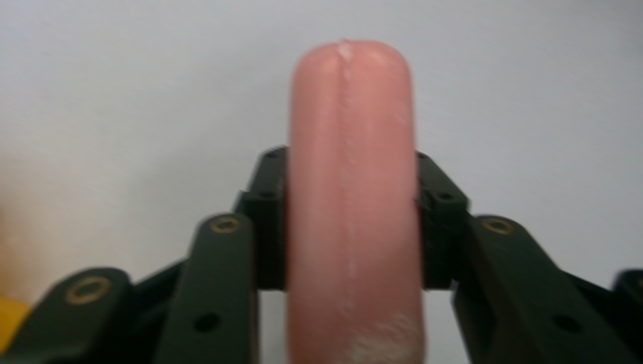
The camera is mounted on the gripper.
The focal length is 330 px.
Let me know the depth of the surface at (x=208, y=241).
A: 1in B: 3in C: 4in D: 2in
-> B
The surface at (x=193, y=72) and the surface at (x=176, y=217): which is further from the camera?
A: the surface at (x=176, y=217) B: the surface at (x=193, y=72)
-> B
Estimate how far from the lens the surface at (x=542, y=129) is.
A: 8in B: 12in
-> A
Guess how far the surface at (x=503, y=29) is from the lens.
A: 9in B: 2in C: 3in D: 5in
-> A
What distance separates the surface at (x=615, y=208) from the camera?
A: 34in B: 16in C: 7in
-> C
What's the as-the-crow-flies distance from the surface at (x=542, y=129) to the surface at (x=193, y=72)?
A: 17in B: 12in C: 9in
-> C
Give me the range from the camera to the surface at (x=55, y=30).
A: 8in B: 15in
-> A
